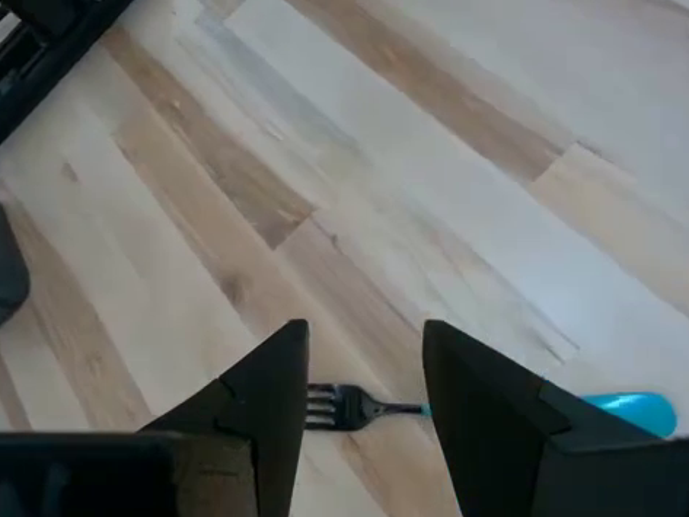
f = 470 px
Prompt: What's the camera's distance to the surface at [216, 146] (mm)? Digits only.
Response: 347

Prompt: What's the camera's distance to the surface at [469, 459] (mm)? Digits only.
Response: 81

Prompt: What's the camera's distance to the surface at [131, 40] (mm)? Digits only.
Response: 411

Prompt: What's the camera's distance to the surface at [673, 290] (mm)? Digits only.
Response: 233

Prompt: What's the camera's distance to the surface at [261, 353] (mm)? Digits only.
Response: 86

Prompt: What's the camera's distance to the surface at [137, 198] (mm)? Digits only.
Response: 359

